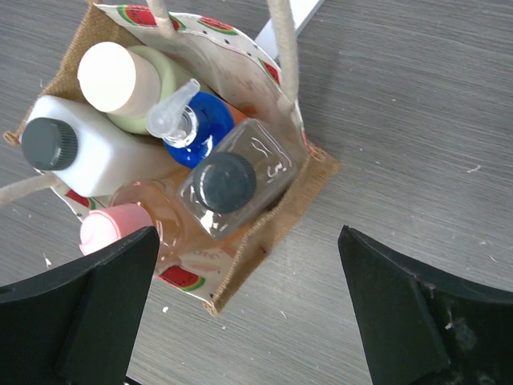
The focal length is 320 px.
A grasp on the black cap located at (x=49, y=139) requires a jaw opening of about 37 mm.
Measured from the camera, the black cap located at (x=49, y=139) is 205 mm away.
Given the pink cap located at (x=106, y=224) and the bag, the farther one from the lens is the bag.
